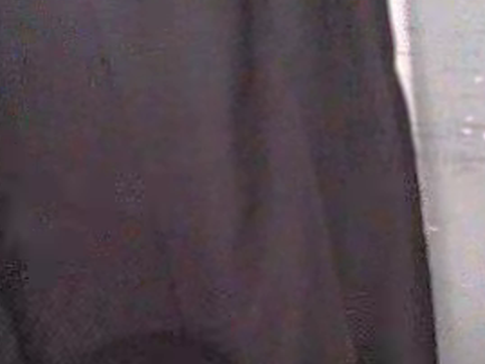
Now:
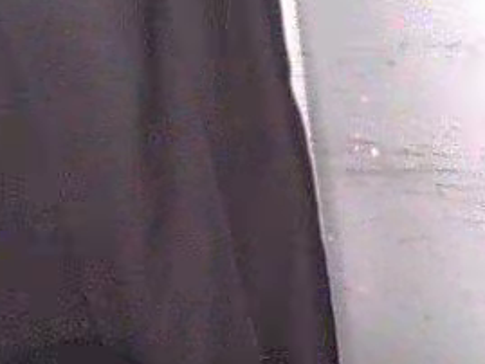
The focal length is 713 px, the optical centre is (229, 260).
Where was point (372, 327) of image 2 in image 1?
[478, 325]
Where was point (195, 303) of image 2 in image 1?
[287, 296]
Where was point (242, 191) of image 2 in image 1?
[340, 179]
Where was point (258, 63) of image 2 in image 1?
[361, 41]
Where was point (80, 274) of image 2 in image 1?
[168, 264]
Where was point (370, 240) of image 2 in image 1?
[479, 232]
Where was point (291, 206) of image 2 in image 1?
[392, 194]
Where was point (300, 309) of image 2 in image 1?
[399, 304]
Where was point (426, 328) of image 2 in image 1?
out of view
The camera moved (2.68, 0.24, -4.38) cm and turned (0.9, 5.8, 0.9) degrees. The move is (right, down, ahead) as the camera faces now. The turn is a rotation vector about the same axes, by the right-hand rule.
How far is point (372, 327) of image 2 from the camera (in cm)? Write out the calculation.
In image 1: (478, 325)
Lens distortion: small
With the camera's turn undone = (478, 325) rotated by (-0.9, -5.8, -0.9) degrees = (401, 331)
Parallax in x = 401 - 372 = 29 px
Pixels from centre = 401 - 229 = 172 px
Depth = (focal length * move right - pixels from centre * move ahead) / parallax = (713 * 2.68 - 172 * (-4.38)) / 29 = (1910.84 - (-753.36)) / 29 = 2664.2 / 29 = 91.9 cm
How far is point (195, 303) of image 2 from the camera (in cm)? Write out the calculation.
In image 1: (287, 296)
Lens distortion: small
With the camera's turn undone = (287, 296) rotated by (-0.9, -5.8, -0.9) degrees = (215, 307)
Parallax in x = 215 - 195 = 20 px
Pixels from centre = 215 - 229 = -14 px
Depth = (focal length * move right - pixels from centre * move ahead) / parallax = (713 * 2.68 - (-14) * (-4.38)) / 20 = (1910.84 - 61.32) / 20 = 1849.52 / 20 = 92.5 cm
